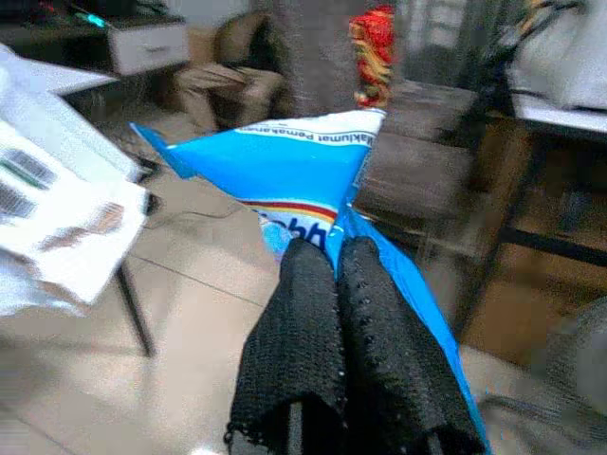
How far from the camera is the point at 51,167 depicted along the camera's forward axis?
0.220m

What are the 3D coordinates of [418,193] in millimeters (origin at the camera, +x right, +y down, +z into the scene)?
(279, -76, 940)

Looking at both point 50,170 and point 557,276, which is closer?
point 50,170

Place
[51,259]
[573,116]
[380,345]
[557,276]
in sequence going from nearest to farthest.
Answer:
[380,345], [51,259], [573,116], [557,276]

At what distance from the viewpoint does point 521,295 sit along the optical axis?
2.951 ft

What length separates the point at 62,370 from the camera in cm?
96.6

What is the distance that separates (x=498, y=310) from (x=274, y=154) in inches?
39.81

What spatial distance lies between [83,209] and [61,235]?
0.063ft

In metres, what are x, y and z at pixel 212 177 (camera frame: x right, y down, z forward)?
(-0.025, -0.012, 0.101)

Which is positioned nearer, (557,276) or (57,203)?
(57,203)

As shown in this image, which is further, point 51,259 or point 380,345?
point 51,259

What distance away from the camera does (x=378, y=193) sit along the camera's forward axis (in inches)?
38.29

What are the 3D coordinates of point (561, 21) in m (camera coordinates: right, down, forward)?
(0.433, -0.344, 0.641)

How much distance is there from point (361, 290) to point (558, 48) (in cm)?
78.2

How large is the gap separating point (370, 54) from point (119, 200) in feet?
4.506

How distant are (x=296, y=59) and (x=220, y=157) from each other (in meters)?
0.944

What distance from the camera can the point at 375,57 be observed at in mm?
1426

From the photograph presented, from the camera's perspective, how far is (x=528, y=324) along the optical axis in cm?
92.8

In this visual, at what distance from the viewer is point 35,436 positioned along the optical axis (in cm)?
85.0

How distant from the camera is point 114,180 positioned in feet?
0.795

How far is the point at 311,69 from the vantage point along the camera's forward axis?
101.7 cm

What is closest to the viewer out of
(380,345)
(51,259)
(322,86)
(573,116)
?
(380,345)

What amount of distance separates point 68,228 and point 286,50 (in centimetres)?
85.5
